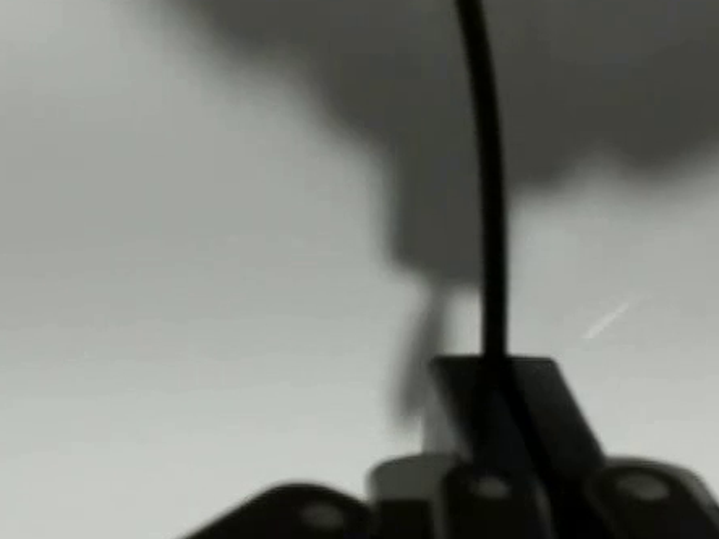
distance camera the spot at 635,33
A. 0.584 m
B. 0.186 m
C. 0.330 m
B
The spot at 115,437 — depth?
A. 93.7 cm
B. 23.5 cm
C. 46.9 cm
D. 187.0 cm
B
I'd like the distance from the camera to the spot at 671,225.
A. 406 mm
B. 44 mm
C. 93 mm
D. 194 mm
D
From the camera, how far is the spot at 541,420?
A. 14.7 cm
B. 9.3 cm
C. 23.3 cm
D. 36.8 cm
A
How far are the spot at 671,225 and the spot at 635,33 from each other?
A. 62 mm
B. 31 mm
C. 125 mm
B
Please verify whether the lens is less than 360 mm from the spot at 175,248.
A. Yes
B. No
A
